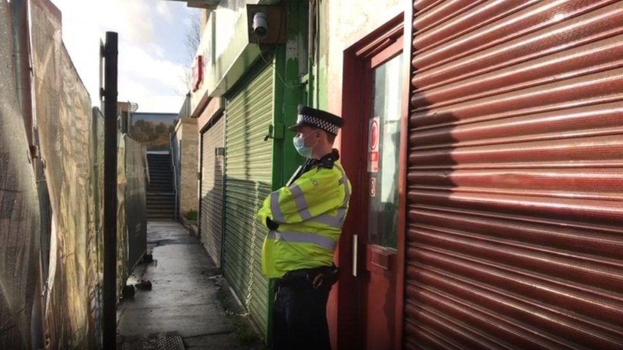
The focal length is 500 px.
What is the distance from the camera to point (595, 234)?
1589 millimetres

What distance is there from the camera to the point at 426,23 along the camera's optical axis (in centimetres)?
253

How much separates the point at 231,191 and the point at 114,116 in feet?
12.7

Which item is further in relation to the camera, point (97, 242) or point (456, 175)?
point (97, 242)

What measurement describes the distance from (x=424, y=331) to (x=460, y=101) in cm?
113

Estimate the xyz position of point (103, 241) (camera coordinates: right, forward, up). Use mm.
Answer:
(-1835, 4418, -584)

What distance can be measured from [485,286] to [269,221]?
1.44 meters

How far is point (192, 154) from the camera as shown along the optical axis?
740 inches

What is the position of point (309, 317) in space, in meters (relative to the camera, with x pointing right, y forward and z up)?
(-0.01, 3.07, -0.88)

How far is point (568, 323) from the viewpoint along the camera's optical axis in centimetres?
167

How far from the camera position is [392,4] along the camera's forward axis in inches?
115

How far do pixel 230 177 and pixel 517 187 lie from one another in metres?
6.21

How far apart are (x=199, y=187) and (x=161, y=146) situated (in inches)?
802

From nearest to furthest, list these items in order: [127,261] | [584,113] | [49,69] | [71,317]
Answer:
[584,113] → [49,69] → [71,317] → [127,261]

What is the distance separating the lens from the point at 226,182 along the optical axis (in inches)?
322

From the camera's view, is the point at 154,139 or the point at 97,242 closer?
the point at 97,242

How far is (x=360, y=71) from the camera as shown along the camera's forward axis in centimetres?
360

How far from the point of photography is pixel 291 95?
4770mm

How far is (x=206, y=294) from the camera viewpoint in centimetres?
720

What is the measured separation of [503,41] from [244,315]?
15.8ft

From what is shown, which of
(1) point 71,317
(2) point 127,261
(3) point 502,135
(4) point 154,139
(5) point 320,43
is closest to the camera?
(3) point 502,135

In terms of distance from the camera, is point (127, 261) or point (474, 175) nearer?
point (474, 175)

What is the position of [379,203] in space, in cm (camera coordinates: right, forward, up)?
(45, 331, -19)
